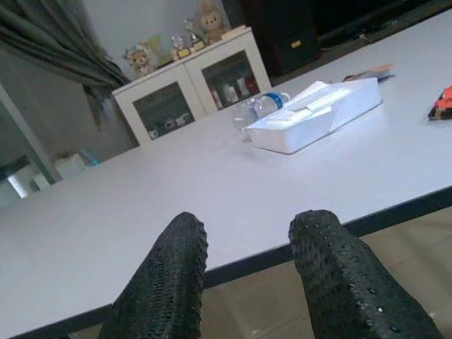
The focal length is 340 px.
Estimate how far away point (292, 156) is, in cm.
41.0
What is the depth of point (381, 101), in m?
0.450
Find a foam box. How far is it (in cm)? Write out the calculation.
Location: (316, 113)
Edge pixels: (255, 147), (373, 78)
Size in pixels = √((373 − 255)² + (147 − 78)²) = 137 px
Real size ≈ 17.3 cm
Distance from the camera = focal length × real size / size in pixels = 340 × 17.3 / 137 = 42.9 cm
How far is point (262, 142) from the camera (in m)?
0.459
